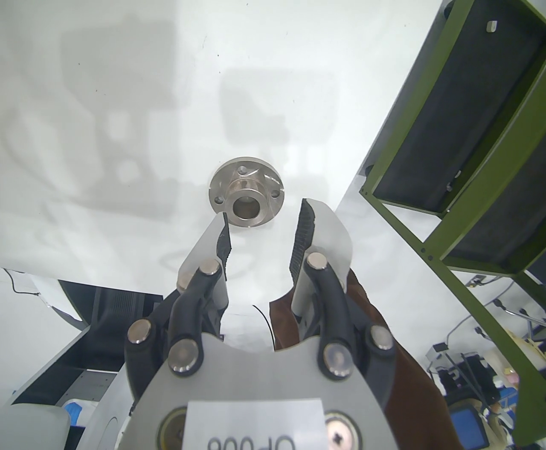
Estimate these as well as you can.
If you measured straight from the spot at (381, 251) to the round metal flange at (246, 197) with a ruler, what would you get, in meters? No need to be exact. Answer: 1.18 m
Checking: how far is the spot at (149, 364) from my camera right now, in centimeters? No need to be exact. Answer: 6 cm
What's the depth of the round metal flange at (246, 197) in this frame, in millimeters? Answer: 145 mm
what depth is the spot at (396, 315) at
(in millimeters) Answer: 1447 mm
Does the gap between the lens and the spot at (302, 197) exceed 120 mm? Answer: yes
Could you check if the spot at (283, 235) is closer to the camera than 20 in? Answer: yes
